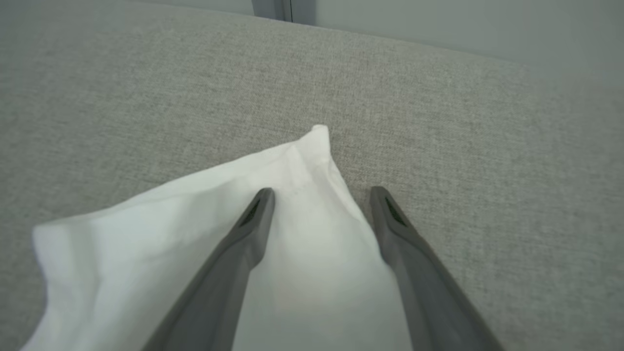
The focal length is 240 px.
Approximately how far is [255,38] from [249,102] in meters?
0.049

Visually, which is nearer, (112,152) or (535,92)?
(112,152)

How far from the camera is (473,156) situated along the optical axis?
128mm

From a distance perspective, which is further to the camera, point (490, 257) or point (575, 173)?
point (575, 173)

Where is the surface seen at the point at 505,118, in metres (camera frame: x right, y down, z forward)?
(0.115, -0.033, 0.140)

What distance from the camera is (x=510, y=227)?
115mm

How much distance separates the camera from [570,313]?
4.07 inches

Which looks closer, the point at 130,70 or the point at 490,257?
the point at 490,257

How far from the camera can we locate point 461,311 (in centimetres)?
5.8

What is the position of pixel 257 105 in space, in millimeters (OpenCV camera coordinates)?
(-29, -37, 130)

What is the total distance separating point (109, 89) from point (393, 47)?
169 mm

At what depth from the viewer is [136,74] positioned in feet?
0.428

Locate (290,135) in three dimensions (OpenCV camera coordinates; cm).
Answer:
(-1.1, -2.0, 12.5)

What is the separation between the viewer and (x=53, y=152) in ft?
0.360

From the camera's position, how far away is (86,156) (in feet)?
0.359

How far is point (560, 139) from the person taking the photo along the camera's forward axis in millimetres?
138

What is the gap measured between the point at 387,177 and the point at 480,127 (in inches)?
2.69

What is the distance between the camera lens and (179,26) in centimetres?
15.0

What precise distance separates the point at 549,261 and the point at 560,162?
0.060 meters

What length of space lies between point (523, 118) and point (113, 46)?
0.251 m

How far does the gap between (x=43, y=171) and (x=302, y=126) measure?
12.7cm
